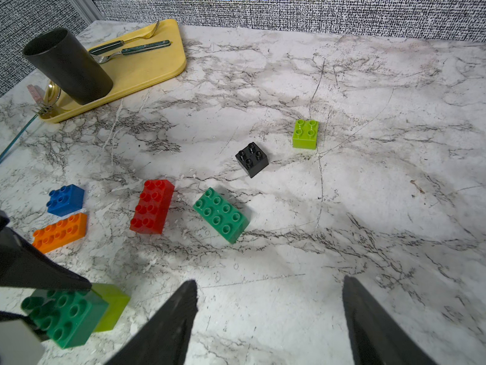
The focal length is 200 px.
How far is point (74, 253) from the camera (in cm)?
26.8
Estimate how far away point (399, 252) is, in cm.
21.0
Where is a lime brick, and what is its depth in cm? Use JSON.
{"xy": [108, 292], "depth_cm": 21.6}
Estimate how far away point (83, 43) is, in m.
0.574
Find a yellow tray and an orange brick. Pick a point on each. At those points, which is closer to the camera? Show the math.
Yellow tray: at (136, 71), depth ≈ 44.5 cm
Orange brick: at (63, 232), depth ≈ 27.4 cm
Depths: 27.4 < 44.5
Closer to the camera: orange brick
